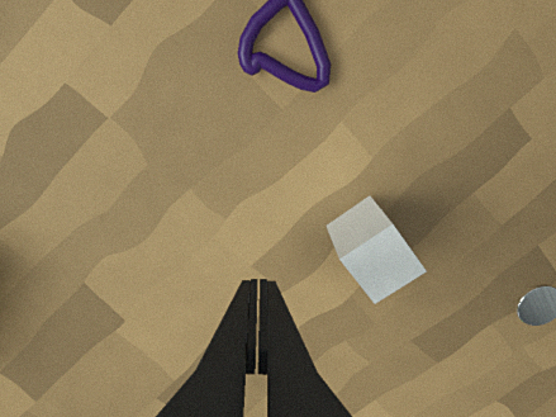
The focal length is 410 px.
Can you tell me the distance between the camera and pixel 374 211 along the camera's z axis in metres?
0.149

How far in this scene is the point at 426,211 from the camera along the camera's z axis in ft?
0.540

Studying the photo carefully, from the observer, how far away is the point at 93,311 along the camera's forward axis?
0.174 meters

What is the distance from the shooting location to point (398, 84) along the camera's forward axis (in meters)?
0.147

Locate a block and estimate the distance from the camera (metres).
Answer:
(374, 250), 0.137 metres

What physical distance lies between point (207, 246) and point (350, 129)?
2.87 inches

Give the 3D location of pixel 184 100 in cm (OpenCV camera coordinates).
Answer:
(-3.4, -3.9, 14.5)

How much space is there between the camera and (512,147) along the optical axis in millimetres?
157

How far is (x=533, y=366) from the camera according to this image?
195 millimetres

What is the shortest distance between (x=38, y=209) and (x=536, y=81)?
0.193 meters

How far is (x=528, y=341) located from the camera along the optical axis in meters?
0.190

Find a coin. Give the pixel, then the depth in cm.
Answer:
(540,304), 18.1 cm

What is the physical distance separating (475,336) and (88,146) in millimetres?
184

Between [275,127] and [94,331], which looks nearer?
[275,127]

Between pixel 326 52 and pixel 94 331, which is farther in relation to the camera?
pixel 94 331

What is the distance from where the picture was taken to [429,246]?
170mm

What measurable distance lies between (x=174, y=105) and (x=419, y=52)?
89mm

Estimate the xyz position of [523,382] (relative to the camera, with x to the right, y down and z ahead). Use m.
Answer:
(0.117, 0.083, 0.198)
